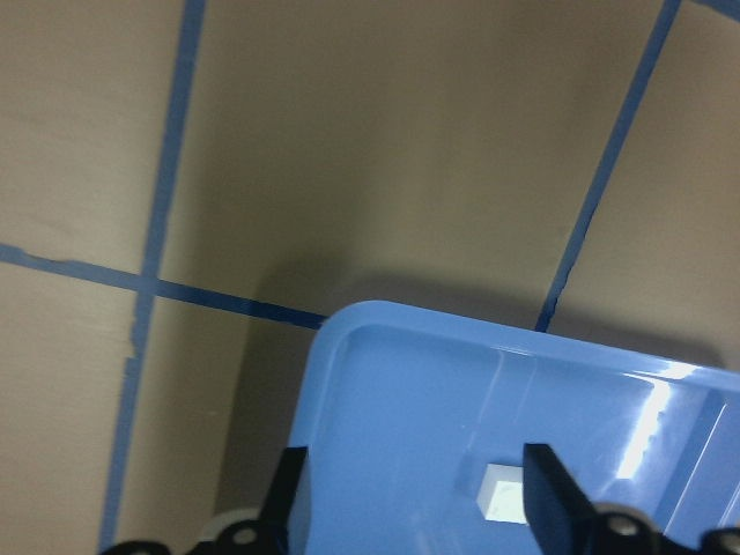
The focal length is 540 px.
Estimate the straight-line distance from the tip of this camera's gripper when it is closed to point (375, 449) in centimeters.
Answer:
20.4

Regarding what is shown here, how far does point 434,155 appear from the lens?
30.4 cm

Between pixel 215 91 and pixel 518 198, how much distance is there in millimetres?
180

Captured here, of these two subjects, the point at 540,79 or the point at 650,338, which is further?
the point at 650,338

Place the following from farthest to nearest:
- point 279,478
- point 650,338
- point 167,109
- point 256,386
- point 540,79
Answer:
point 650,338 → point 256,386 → point 540,79 → point 167,109 → point 279,478

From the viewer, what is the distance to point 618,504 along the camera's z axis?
0.401 meters

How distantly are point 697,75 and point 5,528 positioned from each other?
1.655 feet

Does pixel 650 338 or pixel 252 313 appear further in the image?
pixel 650 338

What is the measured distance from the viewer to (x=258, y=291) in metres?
0.313

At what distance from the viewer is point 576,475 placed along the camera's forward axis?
0.388m

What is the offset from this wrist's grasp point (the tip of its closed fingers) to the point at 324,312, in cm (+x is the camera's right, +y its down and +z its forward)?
(-4.2, -3.8, 16.2)

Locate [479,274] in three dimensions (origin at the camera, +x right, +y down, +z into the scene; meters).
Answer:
(0.065, -0.003, 0.330)

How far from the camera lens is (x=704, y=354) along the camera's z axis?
1.228 feet

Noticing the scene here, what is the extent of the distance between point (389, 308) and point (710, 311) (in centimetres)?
23.1

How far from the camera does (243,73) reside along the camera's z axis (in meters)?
0.276

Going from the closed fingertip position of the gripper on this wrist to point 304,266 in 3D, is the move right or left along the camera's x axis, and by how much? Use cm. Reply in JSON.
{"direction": "left", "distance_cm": 5.2}

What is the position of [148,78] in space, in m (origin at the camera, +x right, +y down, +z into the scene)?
(-0.113, -0.102, 0.270)

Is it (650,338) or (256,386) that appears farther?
(650,338)

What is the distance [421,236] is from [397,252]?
1.7cm

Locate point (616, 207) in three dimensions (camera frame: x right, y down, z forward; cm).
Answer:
(15.0, -4.5, 33.1)

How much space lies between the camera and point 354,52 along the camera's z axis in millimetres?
281

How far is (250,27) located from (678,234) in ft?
0.934

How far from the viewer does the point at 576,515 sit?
0.378ft

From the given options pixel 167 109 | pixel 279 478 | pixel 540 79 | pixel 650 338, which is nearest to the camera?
pixel 279 478

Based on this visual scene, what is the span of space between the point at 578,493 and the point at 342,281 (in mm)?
211

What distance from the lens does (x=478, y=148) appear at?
1.006 feet

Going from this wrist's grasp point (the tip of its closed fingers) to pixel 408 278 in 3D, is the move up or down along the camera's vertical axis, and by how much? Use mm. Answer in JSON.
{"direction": "up", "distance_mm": 58}
